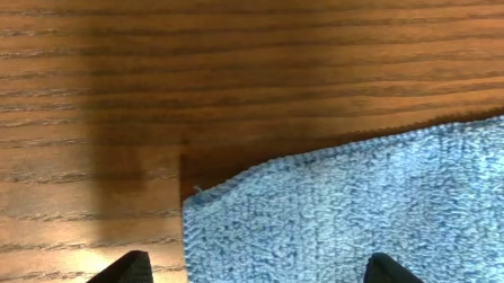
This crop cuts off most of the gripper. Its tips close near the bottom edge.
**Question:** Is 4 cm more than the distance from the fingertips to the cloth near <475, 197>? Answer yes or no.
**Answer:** no

